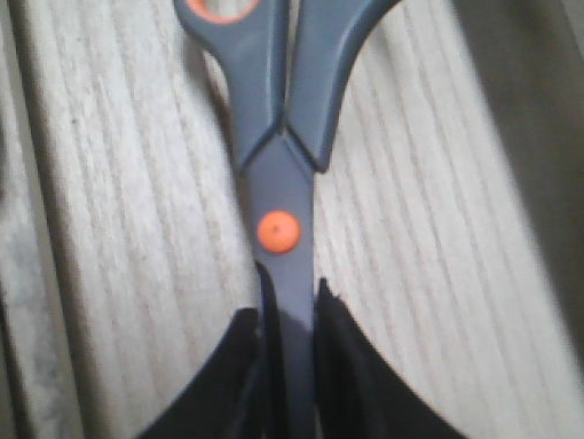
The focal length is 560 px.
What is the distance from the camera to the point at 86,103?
16.2cm

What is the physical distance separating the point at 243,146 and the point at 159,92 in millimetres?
73

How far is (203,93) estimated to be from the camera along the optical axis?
175mm

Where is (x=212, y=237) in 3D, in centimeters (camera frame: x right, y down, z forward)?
(-2.4, 0.5, 16.8)

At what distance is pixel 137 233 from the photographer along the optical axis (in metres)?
0.160

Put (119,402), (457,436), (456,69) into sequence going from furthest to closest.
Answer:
(456,69)
(119,402)
(457,436)

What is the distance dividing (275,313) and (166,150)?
81mm

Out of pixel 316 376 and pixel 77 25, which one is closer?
pixel 316 376

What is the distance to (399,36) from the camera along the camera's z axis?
20.9 centimetres

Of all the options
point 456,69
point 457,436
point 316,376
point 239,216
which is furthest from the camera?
point 456,69

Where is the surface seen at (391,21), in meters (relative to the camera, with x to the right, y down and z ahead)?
(0.037, -0.074, 0.209)

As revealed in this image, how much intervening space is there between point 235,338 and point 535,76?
0.615 feet

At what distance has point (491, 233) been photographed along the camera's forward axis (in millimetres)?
206

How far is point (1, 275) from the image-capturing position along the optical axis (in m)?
0.131

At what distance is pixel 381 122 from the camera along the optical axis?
19.9cm

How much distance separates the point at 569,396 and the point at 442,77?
0.122 m

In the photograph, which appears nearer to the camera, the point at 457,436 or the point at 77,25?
the point at 457,436

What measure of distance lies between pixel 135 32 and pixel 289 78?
0.276 feet

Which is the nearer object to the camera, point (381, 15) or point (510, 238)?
point (381, 15)

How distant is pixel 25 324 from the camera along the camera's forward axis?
13.2 cm

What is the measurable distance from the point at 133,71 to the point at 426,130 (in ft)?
0.342

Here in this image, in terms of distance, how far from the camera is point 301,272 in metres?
0.107

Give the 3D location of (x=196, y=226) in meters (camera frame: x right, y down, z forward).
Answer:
(-0.028, 0.002, 0.166)
